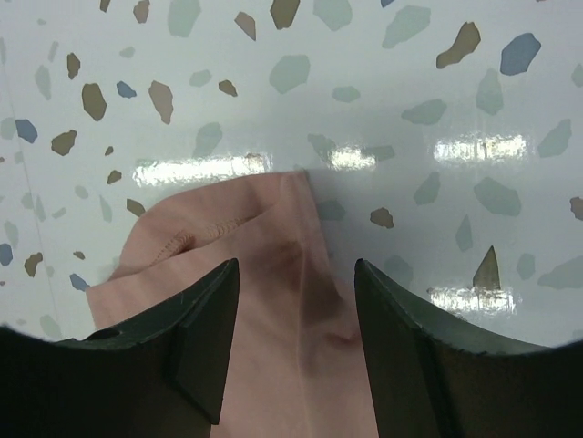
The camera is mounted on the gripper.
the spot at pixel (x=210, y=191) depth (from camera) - 17.3 centimetres
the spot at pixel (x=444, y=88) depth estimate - 14.5 centimetres
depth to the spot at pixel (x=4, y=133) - 20.3 centimetres
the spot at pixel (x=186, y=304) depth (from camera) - 9.5 centimetres
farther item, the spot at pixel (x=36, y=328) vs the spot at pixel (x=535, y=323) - the spot at pixel (x=36, y=328)
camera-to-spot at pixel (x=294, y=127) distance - 16.2 centimetres
